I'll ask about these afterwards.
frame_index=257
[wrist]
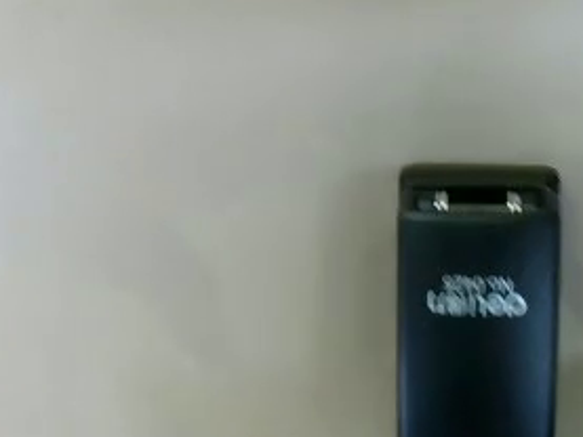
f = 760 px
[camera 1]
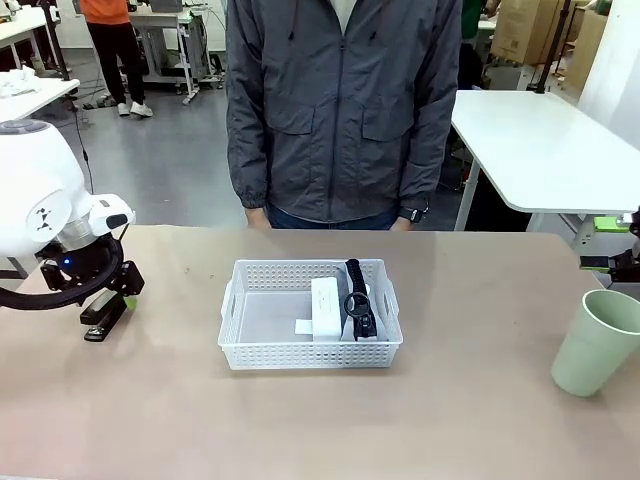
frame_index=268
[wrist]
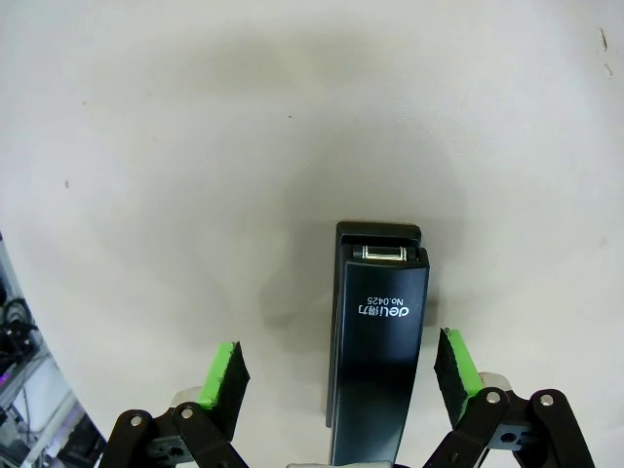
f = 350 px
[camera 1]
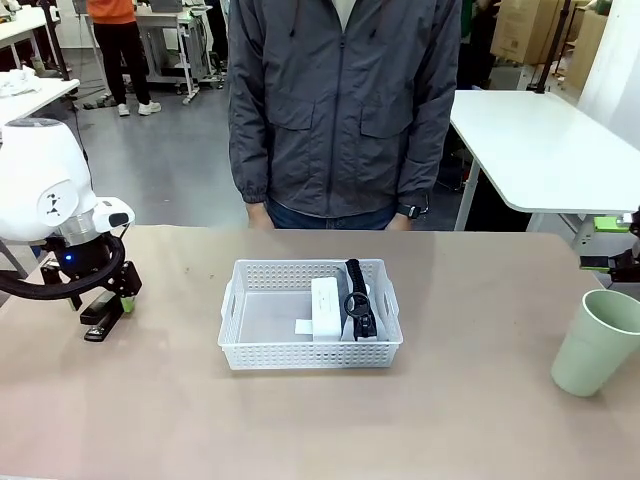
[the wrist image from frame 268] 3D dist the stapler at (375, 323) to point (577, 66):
0.134 meters
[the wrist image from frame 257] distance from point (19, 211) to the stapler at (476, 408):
0.123 meters
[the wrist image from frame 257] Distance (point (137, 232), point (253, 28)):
0.056 meters
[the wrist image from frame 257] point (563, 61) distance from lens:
0.147 meters
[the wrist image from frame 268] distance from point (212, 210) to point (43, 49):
0.120 meters
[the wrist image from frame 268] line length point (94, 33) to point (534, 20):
0.182 meters
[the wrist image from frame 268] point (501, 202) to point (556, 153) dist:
0.033 meters
